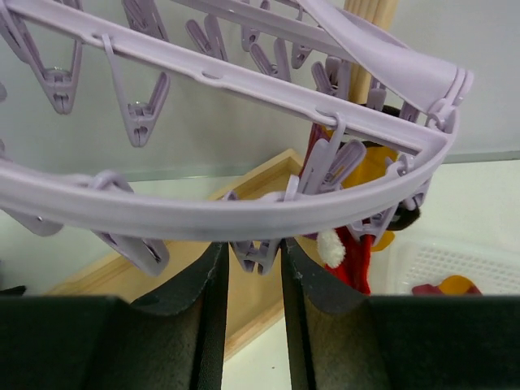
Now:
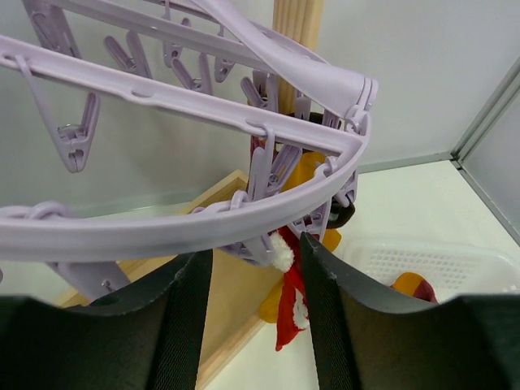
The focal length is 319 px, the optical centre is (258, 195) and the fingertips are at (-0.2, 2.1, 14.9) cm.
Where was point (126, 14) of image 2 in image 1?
out of view
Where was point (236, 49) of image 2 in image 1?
[314, 34]
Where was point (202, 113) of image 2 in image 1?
[270, 98]
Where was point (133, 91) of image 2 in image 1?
[204, 72]
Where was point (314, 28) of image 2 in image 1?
[391, 7]
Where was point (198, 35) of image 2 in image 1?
[276, 19]
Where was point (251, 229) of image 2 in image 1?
[304, 225]
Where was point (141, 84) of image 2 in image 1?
[212, 66]
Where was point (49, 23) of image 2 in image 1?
[138, 5]
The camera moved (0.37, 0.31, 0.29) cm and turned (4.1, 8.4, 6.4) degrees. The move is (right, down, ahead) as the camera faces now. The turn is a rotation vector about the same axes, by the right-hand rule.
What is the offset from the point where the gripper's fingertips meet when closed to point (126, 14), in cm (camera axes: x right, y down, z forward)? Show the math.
Match in image 1: out of view, so can't triangulate
Depth ~ 23.3 cm
Right of the camera ~ -9.8 cm
Down from the camera ~ -13.5 cm
Offset = (right, down, depth) - fingertips = (-9.8, -13.5, 23.3) - (-0.2, 2.1, 14.9) = (-9.6, -15.6, 8.4) cm
Between the fingers? no
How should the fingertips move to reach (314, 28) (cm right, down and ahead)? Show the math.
Match in image 1: (391, 7)
Lens distortion: small
Corrected for the turn = (391, 7) rotated by (-4.1, -8.4, -6.4) degrees = (317, 34)
Parallax in y = 34 - 28 = 6 px, too small to triangulate
Depth ~ 30.0 cm
Right of the camera ~ 5.3 cm
Down from the camera ~ -15.9 cm
Offset = (right, down, depth) - fingertips = (5.3, -15.9, 30.0) - (-0.2, 2.1, 14.9) = (5.5, -18.0, 15.1) cm
Between the fingers? no
